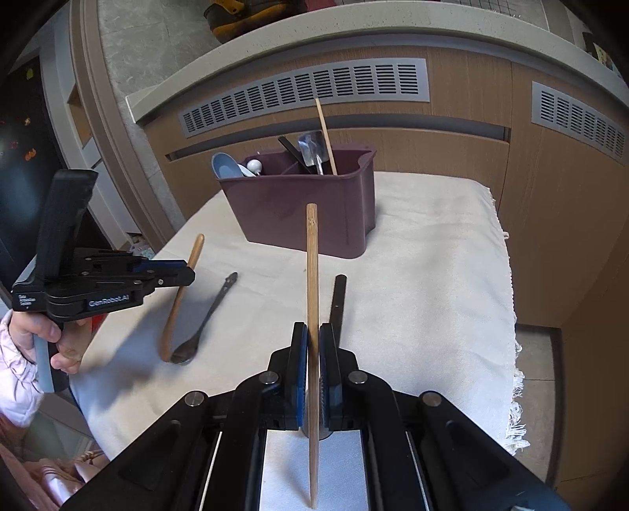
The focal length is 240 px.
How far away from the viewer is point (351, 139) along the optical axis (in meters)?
0.41

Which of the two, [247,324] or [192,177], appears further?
[192,177]

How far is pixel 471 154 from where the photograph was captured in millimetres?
325

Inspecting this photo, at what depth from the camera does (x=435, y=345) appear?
0.580ft

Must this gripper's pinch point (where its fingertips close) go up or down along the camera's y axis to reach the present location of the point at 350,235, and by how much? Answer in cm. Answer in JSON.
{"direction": "up", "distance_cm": 7.0}

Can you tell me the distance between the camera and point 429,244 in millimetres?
262

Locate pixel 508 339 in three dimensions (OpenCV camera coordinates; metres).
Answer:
(0.178, 0.066, 0.159)

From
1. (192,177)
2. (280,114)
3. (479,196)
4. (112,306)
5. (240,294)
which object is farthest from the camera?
(192,177)

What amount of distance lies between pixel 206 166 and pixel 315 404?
0.65 m

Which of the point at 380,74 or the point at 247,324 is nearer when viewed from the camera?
the point at 247,324

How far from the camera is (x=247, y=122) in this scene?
447mm

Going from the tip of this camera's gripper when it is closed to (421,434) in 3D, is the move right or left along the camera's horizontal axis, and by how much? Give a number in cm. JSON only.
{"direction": "right", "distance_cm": 3.1}

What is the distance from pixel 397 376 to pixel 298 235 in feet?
0.62

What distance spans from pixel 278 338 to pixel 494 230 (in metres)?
0.29

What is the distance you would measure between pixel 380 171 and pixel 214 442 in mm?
470

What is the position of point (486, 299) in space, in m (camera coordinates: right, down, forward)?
(0.168, 0.032, 0.189)

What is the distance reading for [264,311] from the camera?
246 mm

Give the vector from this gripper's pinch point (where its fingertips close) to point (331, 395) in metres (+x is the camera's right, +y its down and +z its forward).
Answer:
(0.005, 0.005, -0.058)

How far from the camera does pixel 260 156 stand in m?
0.31

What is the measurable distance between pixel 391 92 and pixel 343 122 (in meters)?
0.11

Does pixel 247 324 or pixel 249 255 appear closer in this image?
pixel 247 324

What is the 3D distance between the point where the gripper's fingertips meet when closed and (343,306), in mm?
105

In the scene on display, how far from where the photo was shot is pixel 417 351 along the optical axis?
0.18 meters

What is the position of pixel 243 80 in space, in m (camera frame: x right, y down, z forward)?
(-0.142, -0.383, 0.374)

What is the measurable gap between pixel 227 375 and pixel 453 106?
1.587 ft

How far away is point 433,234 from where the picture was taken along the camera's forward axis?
27.2 centimetres

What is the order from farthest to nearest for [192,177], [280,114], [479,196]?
[192,177], [280,114], [479,196]
